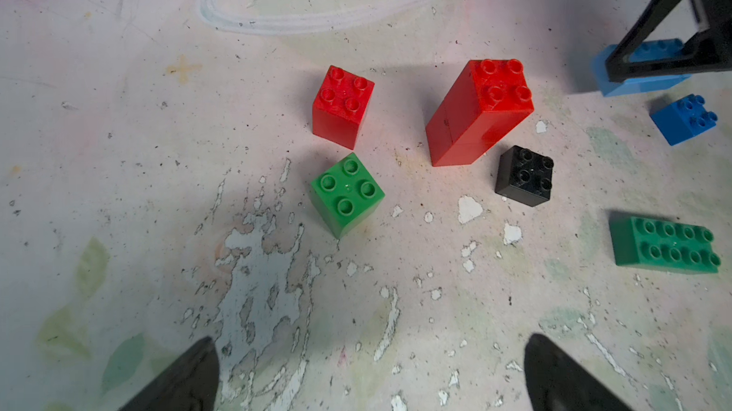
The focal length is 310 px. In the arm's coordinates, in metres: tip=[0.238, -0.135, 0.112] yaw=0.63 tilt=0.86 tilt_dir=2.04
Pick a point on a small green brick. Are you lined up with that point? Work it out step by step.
Small green brick: at (345, 192)
Spot straight below the gripper: (339, 317)
Gap right in the image: about -0.001 m
Gap up in the image: about 0.063 m
Image right, in the arm's axes = (cos(yaw), sin(yaw)) = (cos(0.63), sin(0.63)) = (0.808, 0.589)
Image up, in the arm's axes = (-sin(yaw), cos(yaw)) = (-0.589, 0.808)
Move = gap right * image right + gap up * image up = -0.001 * (0.808, 0.589) + 0.063 * (-0.589, 0.808) = (-0.038, 0.050) m
Goal = tip + move = (0.238, -0.135) + (-0.038, 0.050) = (0.200, -0.085) m
Distance to move = sqrt((-0.038)^2 + 0.050^2) = 0.063 m
Lined up (within 0.02 m)? 0.063 >= 0.02, so no
